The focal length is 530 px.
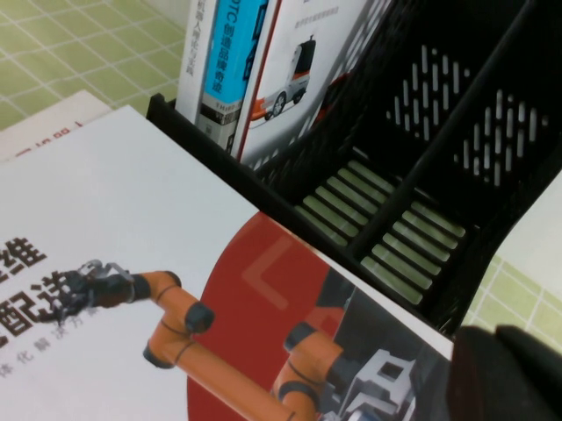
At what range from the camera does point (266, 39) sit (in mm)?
344

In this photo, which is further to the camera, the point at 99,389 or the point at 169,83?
the point at 169,83

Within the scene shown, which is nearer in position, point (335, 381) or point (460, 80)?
point (335, 381)

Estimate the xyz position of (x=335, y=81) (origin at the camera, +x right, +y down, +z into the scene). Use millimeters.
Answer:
(54, -119, 464)

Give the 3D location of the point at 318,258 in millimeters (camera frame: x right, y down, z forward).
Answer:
(27, 25, 321)

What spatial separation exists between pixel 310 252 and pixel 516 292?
0.948 ft

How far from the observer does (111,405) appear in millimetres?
226

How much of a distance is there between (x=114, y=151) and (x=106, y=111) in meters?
0.04

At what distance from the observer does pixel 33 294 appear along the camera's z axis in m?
0.24

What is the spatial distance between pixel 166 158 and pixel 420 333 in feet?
0.60

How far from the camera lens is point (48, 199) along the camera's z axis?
278mm

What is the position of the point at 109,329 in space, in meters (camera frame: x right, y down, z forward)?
(-0.076, 0.052, 0.246)

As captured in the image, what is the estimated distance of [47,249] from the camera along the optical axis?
0.26 metres

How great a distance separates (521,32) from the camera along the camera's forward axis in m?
0.41

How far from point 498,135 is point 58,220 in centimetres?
37.6

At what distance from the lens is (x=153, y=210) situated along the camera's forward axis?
0.977 feet

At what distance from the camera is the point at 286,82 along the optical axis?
39.3 cm

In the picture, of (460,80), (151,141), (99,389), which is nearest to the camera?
(99,389)

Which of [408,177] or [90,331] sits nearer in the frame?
[90,331]

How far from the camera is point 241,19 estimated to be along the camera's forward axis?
33.3 centimetres

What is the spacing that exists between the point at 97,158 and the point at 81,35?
0.28 m

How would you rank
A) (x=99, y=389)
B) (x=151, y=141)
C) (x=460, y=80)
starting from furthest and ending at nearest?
(x=460, y=80)
(x=151, y=141)
(x=99, y=389)

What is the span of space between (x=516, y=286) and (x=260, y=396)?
14.21 inches
